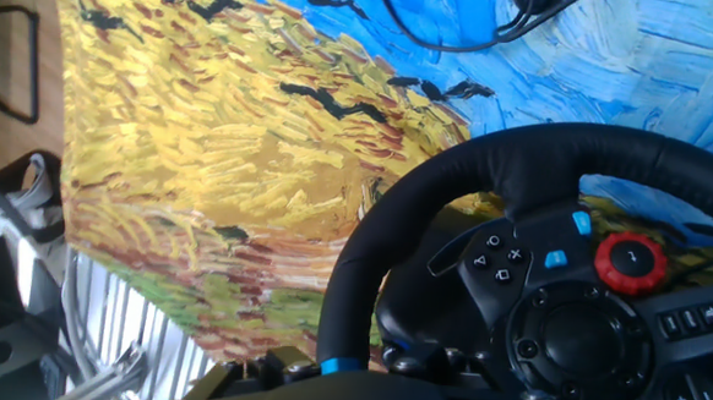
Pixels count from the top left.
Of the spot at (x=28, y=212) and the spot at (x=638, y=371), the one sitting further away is the spot at (x=28, y=212).
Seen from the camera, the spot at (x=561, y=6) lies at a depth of 37.9 centimeters.
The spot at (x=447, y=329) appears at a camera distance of 34.1 centimeters.
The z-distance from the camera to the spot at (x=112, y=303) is 80.4 centimeters.
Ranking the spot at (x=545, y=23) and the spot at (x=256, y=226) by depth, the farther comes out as the spot at (x=256, y=226).
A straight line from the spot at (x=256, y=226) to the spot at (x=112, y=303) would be 33.0 centimeters long.
